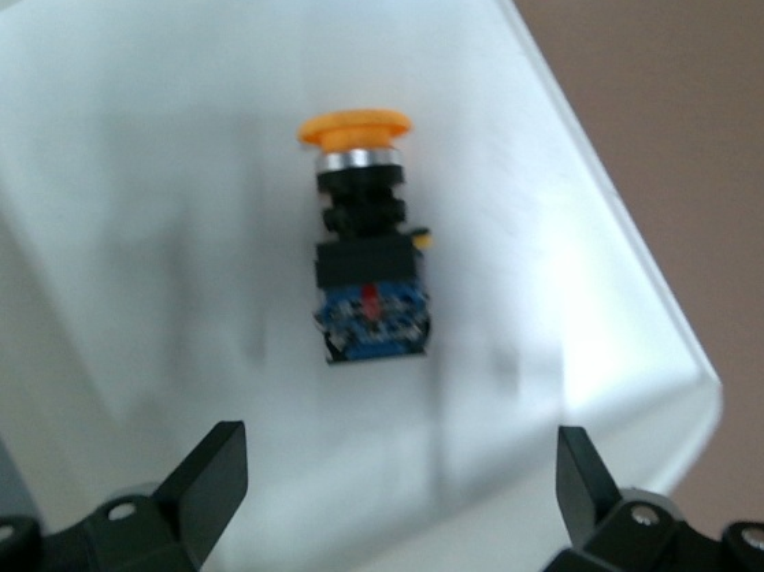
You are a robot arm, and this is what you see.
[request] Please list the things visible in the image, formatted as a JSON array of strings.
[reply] ["push-button switch with an orange-yellow cap and a black and blue body", "white bin", "two black gripper fingers", "brown surface"]
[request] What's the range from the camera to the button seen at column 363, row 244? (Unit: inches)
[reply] 7.1 in
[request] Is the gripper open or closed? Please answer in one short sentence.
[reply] The gripper is open.
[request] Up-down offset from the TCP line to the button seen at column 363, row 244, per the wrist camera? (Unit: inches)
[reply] 2.3 in up
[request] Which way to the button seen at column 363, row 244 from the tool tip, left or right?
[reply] left
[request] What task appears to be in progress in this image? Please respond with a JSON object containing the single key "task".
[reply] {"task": "The gripper appears to be positioned to pick up the item lying in the white container."}
